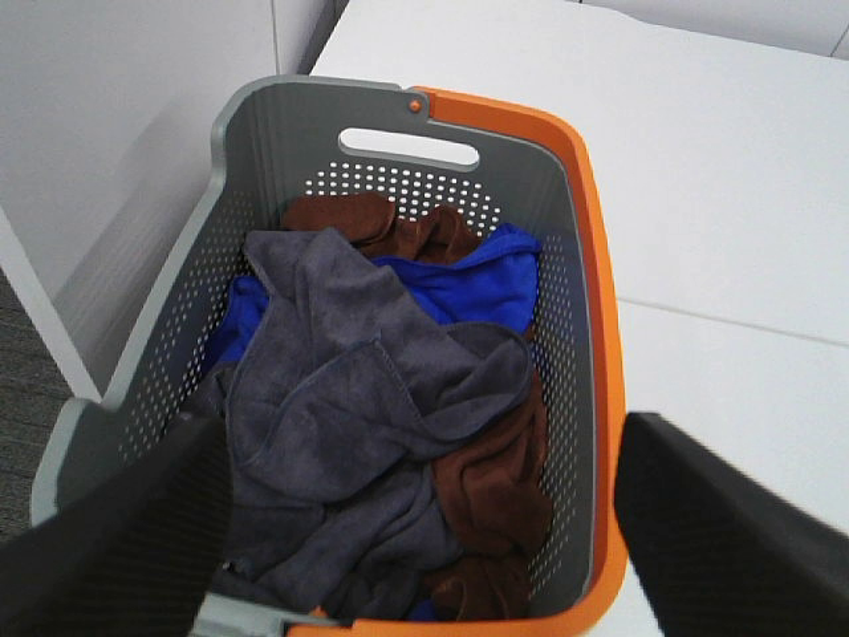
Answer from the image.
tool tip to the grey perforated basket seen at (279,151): 17.6 inches
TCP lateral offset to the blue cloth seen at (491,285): right 2.4 inches
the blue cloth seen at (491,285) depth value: 20.7 inches
